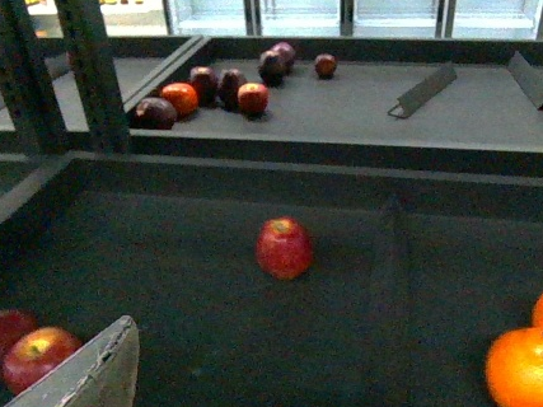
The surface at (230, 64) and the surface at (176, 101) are 17.0 inches apart.
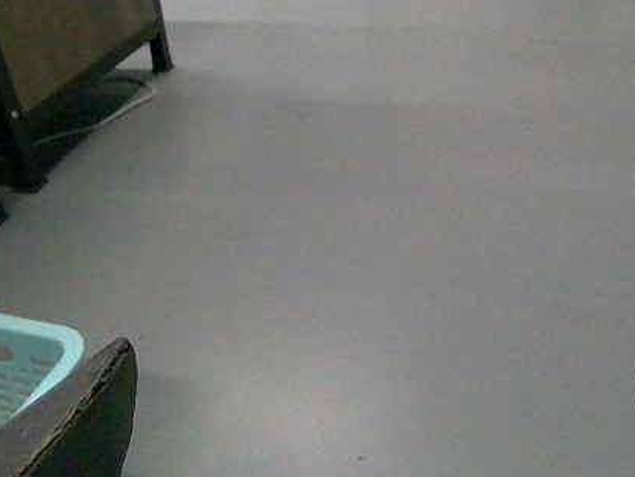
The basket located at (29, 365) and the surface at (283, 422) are 11.3 inches apart.
